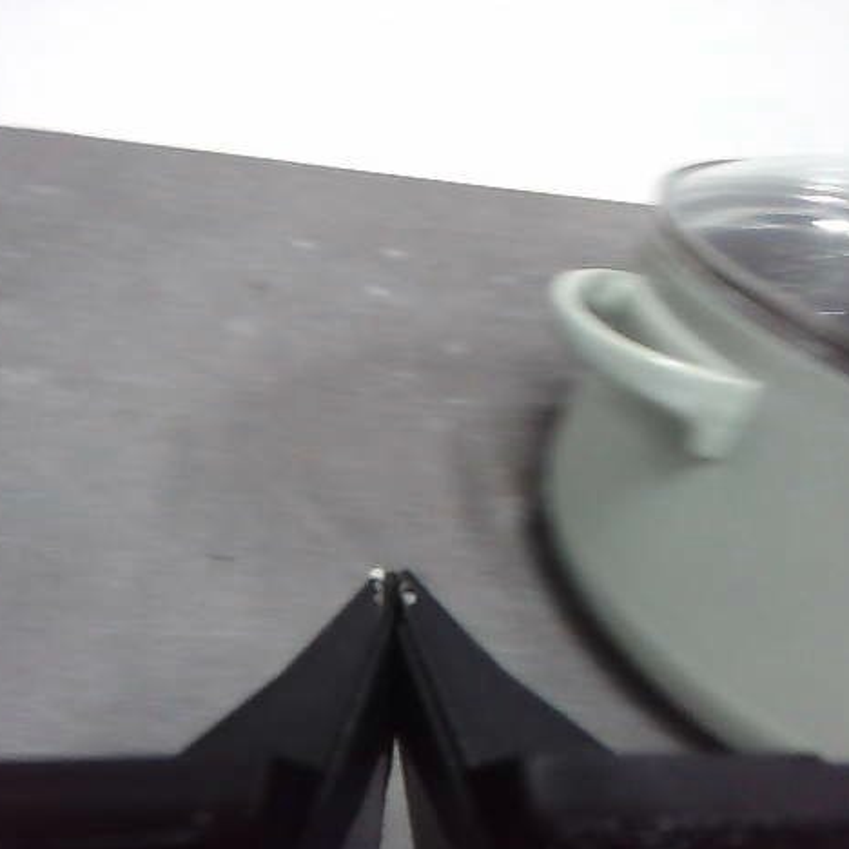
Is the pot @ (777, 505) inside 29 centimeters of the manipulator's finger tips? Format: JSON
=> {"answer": true}
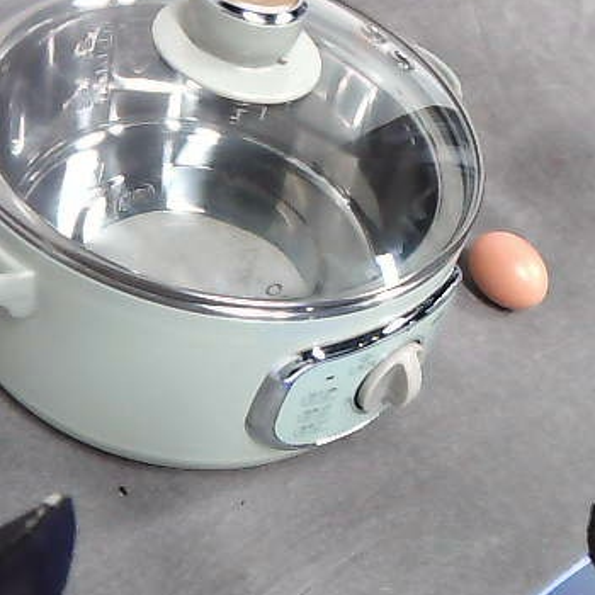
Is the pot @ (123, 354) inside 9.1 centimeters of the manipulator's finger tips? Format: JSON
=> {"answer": false}
